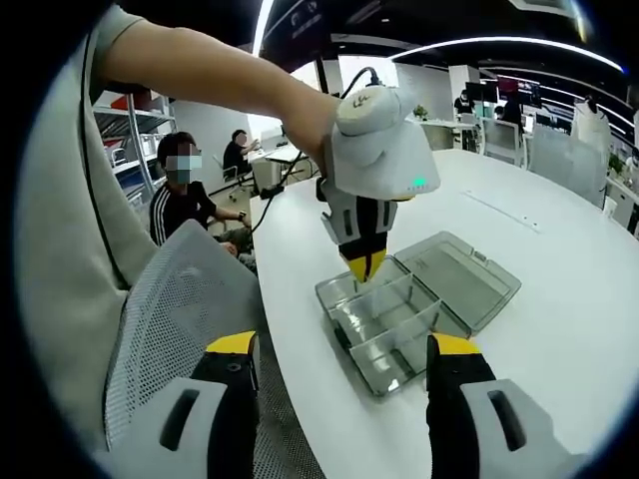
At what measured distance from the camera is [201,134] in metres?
3.091

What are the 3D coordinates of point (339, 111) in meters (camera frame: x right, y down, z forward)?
(0.003, -0.075, 0.104)

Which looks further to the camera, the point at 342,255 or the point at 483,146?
the point at 483,146

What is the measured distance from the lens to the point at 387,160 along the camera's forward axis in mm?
113

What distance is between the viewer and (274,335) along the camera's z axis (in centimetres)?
26.0

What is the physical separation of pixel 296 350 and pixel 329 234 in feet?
0.508

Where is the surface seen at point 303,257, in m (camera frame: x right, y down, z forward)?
(-0.062, 0.029, 0.400)

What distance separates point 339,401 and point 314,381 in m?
0.039

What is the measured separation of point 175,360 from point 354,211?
0.246m

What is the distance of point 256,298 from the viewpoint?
34.1 centimetres

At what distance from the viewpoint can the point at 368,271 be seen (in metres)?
0.238

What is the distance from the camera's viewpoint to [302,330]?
26.3 cm

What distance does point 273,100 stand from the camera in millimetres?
158

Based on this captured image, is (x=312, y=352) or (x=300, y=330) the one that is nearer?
(x=312, y=352)

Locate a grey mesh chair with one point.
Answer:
(170, 299)

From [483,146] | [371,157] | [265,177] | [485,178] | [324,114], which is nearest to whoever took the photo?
[371,157]

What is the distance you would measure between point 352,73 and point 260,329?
5.064 m

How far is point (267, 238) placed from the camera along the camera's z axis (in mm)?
488
